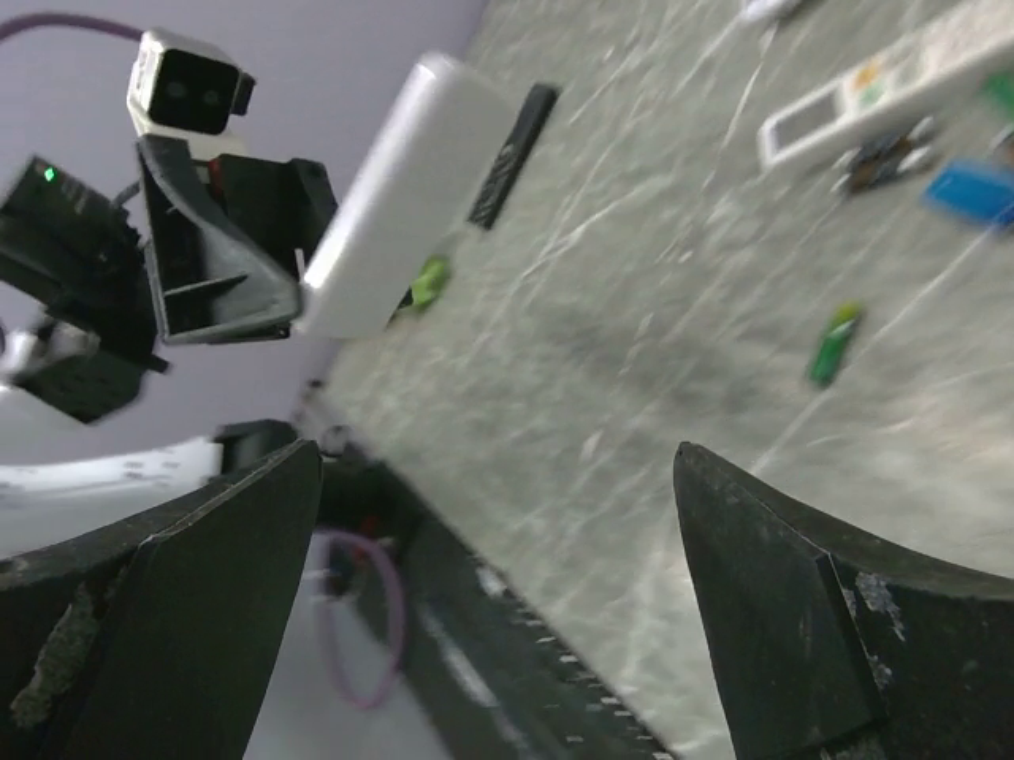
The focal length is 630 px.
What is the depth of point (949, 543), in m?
0.250
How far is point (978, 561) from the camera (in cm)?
24.2
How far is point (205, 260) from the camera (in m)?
0.296
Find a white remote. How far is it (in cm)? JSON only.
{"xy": [945, 59], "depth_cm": 29.3}
